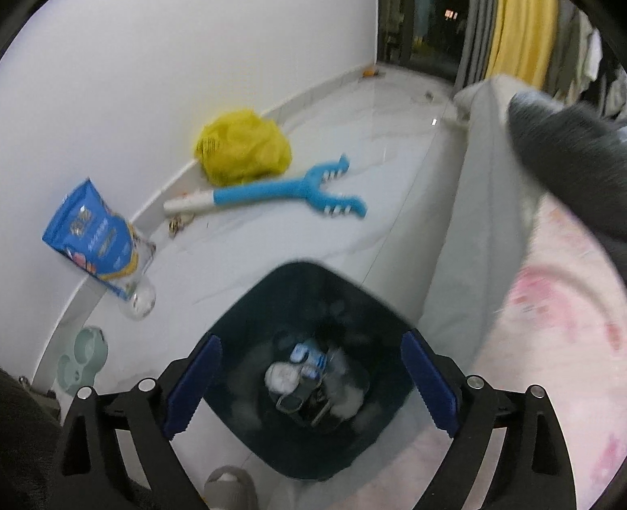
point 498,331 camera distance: 12.9 cm
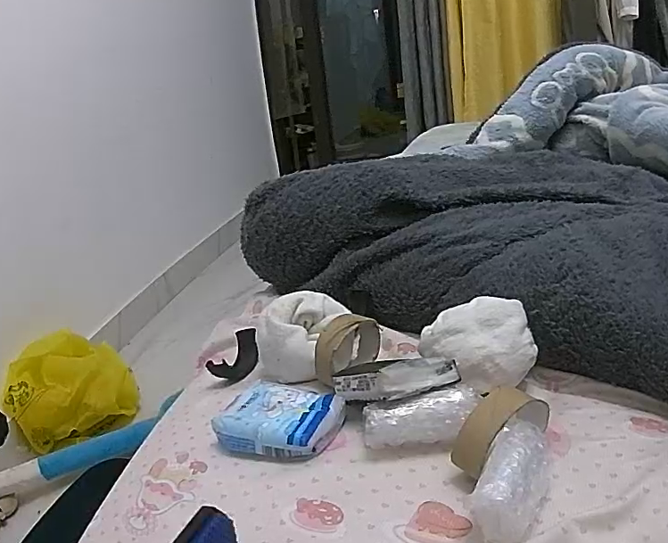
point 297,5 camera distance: 241.7 cm
